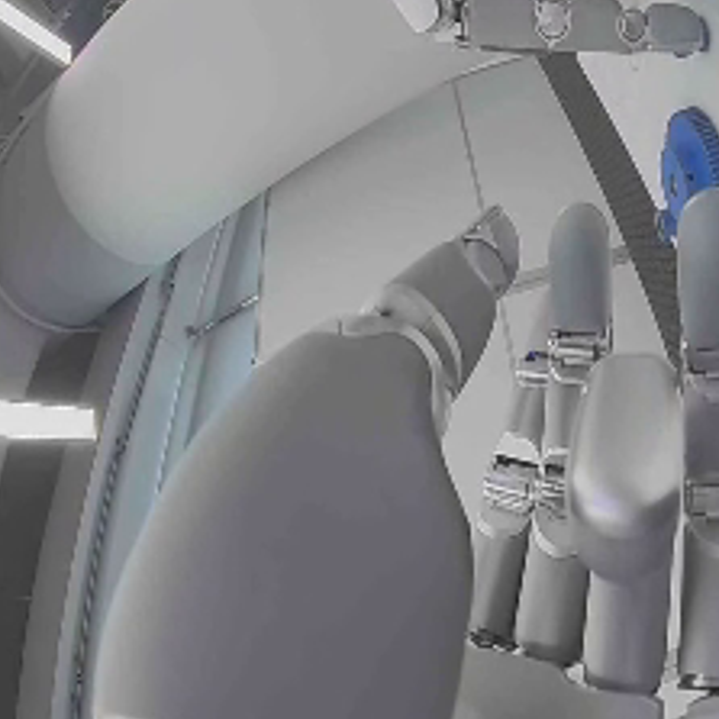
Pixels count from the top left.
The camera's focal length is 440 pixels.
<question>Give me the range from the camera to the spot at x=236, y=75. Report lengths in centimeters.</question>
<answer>145.8 cm</answer>
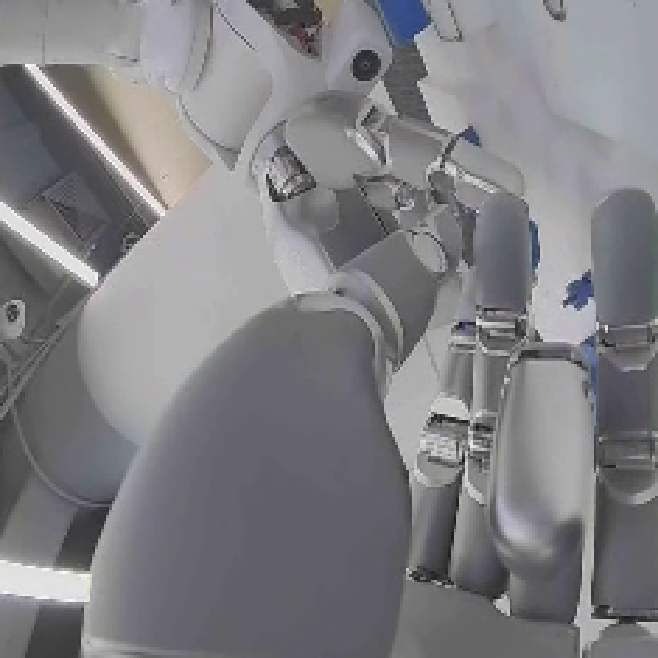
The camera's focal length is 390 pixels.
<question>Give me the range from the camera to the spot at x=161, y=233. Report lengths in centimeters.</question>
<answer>151.6 cm</answer>
